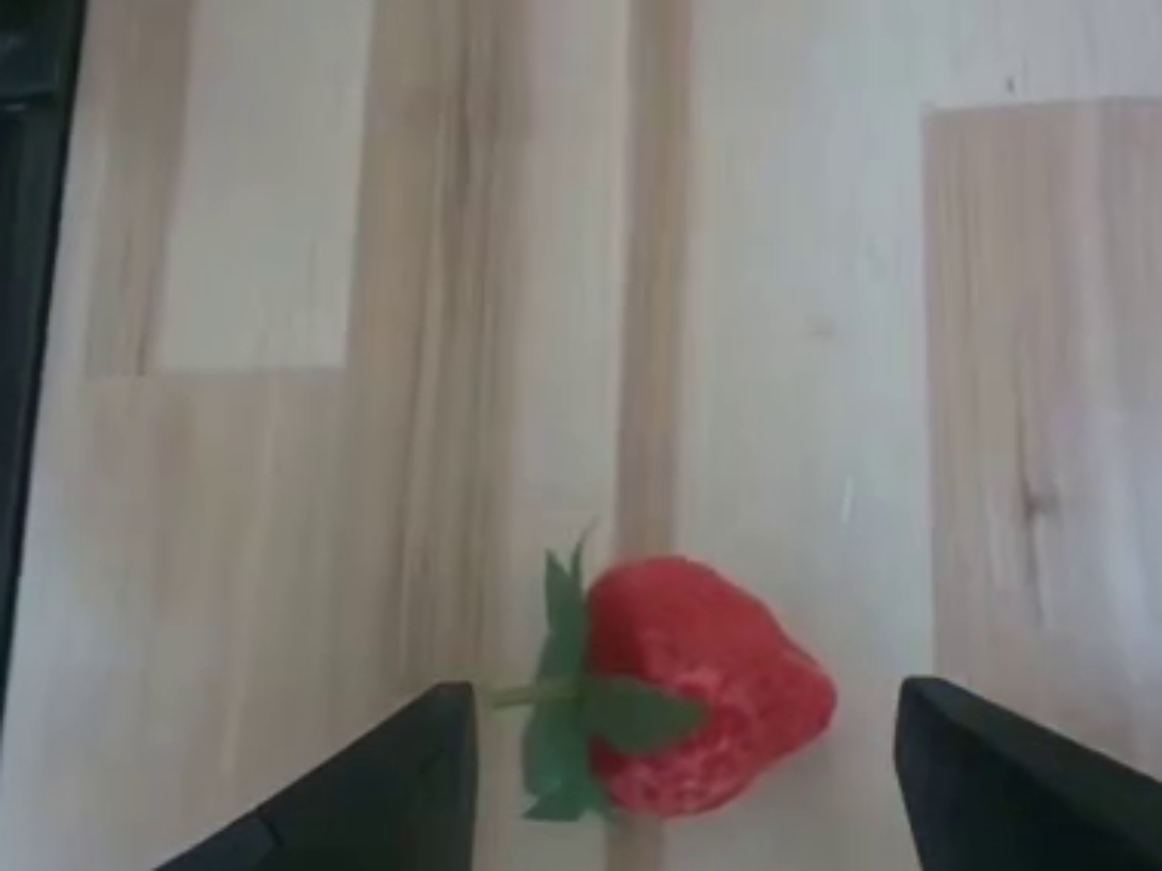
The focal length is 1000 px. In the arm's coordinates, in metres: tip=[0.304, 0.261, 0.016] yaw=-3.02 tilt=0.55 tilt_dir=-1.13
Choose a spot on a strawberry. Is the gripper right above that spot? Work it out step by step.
Strawberry: pixel (682, 725)
Spot straight below the gripper: (694, 715)
Error right in the picture ≈ -0.001 m
Error up in the picture ≈ -0.002 m
Picture right, in the arm's axes = (cos(yaw), sin(yaw)) = (cos(-3.02), sin(-3.02)) = (-0.993, -0.121)
Picture up, in the arm's axes = (-sin(yaw), cos(yaw)) = (0.121, -0.993)
Move = error right · picture right + error up · picture up = -0.001 · (-0.993, -0.121) + (-0.002) · (0.121, -0.993) = (0.001, 0.002) m
New position = tip + move = (0.304, 0.261) + (0.001, 0.002) = (0.305, 0.263) m
Length of the move = √(0.001² + 0.002²) = 0.002 m
Lined up (within 0.02 m)? 0.002 < 0.02, so yes
